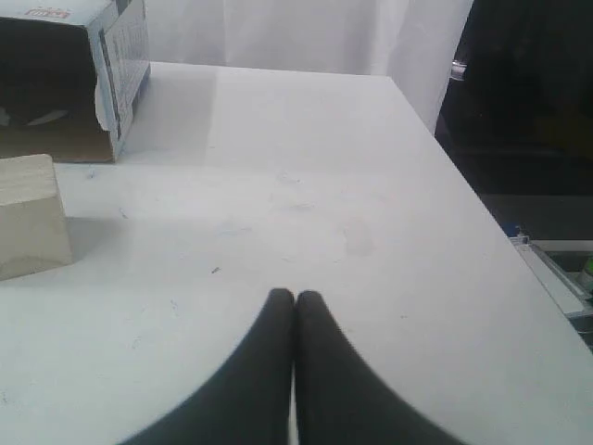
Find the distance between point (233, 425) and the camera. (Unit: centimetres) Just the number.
6.2
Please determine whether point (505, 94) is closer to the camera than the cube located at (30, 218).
No.
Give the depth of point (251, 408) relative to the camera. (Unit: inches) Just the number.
2.6
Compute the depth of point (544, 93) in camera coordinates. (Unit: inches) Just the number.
76.7
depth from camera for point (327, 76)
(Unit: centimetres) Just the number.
70.0
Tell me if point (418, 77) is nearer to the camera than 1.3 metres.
Yes.
